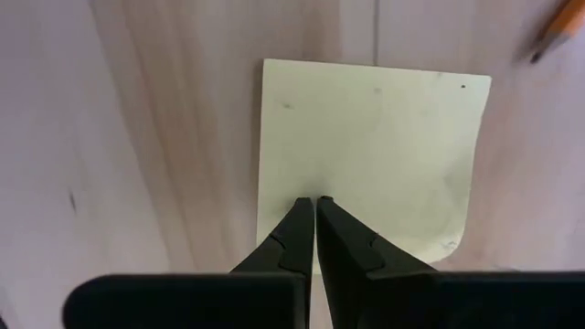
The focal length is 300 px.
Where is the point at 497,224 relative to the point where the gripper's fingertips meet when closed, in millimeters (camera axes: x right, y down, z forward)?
(71, 5, 8)

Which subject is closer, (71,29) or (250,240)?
(71,29)

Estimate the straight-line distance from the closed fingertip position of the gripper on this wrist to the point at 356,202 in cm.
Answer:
1.4

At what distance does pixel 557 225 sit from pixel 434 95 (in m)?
0.079

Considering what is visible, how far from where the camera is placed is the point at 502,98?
0.329 ft

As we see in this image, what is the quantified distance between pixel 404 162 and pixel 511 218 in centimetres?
5.3

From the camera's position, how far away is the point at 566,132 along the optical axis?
106 millimetres

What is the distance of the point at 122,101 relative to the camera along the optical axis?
93 millimetres

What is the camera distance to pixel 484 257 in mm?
122

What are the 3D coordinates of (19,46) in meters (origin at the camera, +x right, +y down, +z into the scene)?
(-0.080, -0.035, 0.086)

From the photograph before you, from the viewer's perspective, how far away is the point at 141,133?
97mm

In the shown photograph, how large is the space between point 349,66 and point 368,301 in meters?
0.068

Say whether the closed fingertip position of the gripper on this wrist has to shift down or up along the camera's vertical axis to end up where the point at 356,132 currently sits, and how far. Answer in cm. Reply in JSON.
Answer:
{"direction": "up", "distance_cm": 3.0}

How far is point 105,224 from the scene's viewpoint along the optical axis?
10.6cm

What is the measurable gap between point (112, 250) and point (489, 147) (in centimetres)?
14.2

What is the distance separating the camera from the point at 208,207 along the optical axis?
107 mm

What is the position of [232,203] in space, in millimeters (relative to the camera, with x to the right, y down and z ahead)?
(-21, 14, 107)

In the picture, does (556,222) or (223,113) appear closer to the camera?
(223,113)

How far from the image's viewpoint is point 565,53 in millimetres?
97

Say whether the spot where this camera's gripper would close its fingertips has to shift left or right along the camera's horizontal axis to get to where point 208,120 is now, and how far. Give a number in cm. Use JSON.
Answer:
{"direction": "left", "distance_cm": 3.7}

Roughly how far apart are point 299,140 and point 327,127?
0.41 inches

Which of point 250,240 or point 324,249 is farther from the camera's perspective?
point 250,240

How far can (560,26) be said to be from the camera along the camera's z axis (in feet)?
0.308

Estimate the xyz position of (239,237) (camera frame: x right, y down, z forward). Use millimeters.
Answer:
(-19, 27, 111)

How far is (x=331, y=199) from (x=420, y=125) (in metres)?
0.039
